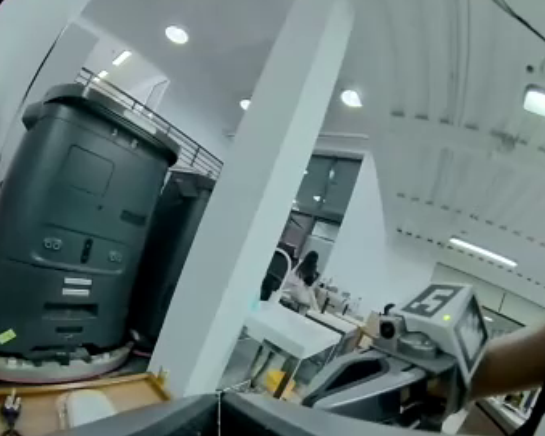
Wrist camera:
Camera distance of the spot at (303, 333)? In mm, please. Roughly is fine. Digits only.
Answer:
1007
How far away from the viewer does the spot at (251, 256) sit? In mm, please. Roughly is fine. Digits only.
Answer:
842
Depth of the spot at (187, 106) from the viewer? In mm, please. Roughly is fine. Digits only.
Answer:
5972
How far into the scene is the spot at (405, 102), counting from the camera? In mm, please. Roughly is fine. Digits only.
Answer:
2257
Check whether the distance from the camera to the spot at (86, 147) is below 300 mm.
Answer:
Nope.
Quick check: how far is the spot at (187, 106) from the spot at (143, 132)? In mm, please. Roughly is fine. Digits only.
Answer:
6068
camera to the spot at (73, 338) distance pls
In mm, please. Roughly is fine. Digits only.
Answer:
600
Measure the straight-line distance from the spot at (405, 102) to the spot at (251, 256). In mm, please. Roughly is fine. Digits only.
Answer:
2332
